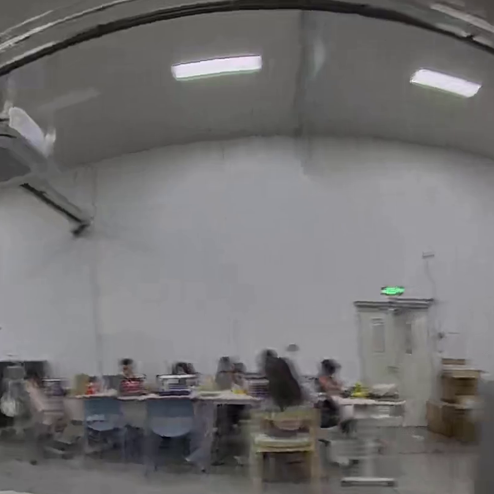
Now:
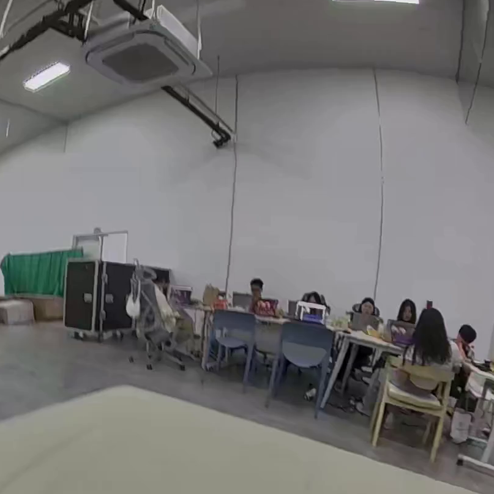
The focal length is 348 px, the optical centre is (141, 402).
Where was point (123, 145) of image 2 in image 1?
out of view
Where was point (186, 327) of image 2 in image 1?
[64, 416]
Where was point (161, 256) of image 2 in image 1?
[34, 348]
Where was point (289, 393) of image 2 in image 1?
[170, 462]
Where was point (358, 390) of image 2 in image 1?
[238, 443]
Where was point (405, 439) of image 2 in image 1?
[291, 476]
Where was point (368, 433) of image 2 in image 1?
[248, 482]
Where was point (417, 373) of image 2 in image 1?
[279, 419]
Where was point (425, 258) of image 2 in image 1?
[281, 306]
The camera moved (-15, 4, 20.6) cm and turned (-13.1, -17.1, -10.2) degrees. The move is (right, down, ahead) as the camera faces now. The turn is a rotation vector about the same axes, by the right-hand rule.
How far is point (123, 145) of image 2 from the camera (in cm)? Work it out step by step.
In image 1: out of view, so can't triangulate
Depth by eye ≈ 641.8 cm
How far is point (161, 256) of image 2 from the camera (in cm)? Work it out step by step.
In image 1: (34, 348)
Lens distortion: too large to triangulate
Depth by eye ≈ 660.5 cm
